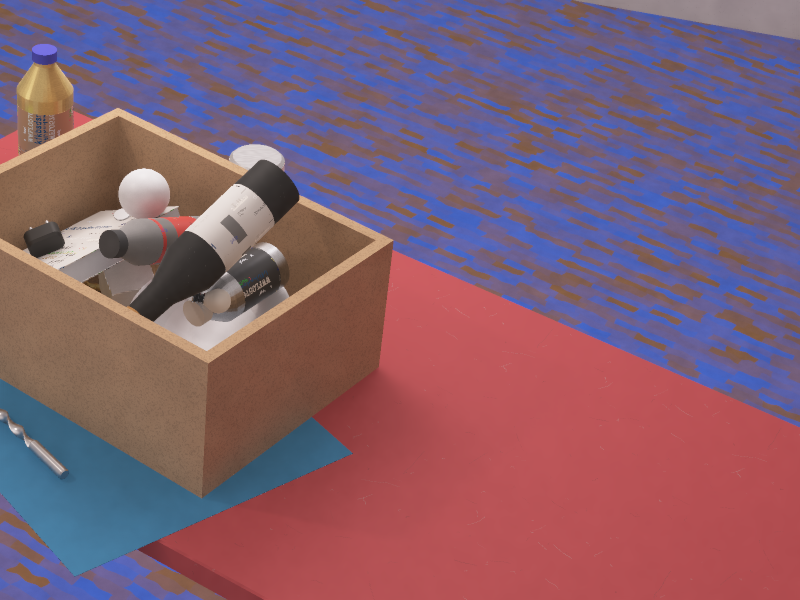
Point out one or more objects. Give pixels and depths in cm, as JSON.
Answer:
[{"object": "bulb", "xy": [214, 300], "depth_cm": 180.6}]

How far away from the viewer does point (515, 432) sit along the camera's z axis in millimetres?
1896

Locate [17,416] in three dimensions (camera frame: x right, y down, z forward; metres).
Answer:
(-0.400, 0.122, 1.834)

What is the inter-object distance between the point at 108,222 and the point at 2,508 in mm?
1224

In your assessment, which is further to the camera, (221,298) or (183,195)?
(183,195)

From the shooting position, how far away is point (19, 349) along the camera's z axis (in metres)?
1.84

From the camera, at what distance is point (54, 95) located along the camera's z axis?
213.5cm

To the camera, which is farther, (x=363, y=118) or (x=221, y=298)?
(x=363, y=118)

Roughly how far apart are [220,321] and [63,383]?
17.6 cm

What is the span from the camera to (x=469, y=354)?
2.00 metres

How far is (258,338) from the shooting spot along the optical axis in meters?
1.72

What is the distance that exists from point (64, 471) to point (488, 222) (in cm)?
234.3

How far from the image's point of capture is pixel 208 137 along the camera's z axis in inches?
165.20

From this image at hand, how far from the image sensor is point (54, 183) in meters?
1.98

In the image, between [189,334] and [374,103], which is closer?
[189,334]

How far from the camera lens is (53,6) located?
15.363 ft

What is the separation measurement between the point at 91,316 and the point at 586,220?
8.011 ft

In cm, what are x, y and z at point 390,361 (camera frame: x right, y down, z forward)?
(-1.1, 6.9, 197.9)
